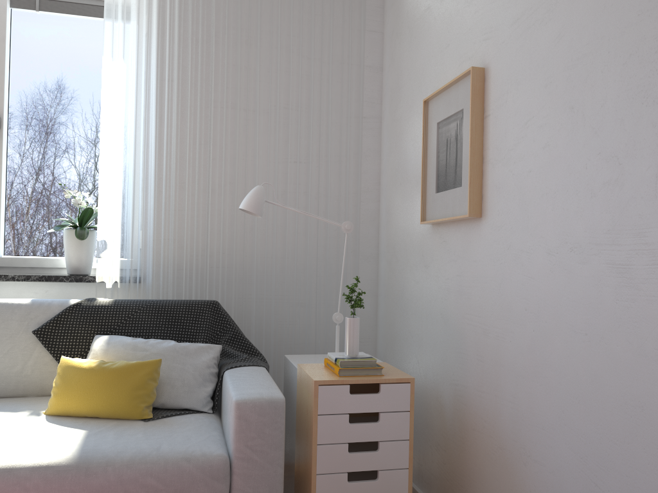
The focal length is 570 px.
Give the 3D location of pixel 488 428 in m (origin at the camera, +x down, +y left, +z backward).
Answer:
(0.57, -0.53, -1.90)

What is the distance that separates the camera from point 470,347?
80.3 inches

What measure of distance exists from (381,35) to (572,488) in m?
2.42

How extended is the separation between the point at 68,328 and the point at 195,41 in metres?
1.46

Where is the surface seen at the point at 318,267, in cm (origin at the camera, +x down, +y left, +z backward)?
(6, 5, -293)

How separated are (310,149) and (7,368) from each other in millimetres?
1664

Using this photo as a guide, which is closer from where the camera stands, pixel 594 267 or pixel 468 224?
pixel 594 267

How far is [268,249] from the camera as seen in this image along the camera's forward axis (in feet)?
9.37

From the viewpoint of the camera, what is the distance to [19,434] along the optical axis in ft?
5.88

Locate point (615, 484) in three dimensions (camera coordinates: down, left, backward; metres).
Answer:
(0.54, -0.67, -1.33)

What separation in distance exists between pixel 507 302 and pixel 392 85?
153 cm

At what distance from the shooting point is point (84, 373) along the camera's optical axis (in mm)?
2003

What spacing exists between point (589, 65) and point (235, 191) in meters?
1.77

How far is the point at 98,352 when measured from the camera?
224cm

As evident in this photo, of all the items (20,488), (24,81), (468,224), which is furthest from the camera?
(24,81)

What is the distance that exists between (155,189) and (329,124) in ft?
3.06

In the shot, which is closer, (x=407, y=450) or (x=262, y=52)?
(x=407, y=450)

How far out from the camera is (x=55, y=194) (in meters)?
2.92

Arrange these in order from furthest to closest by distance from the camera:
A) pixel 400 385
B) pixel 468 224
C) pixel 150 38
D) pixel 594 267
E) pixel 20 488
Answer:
pixel 150 38 → pixel 468 224 → pixel 400 385 → pixel 20 488 → pixel 594 267

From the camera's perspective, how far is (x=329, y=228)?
294 cm

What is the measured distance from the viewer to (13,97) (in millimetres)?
2879

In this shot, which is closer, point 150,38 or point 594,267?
point 594,267

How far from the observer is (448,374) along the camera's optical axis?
221 centimetres
